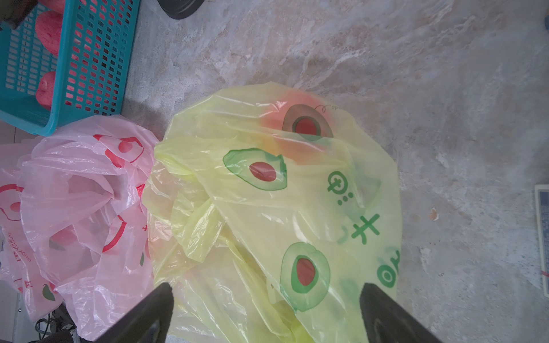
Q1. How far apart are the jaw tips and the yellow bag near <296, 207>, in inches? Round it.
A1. 2 in.

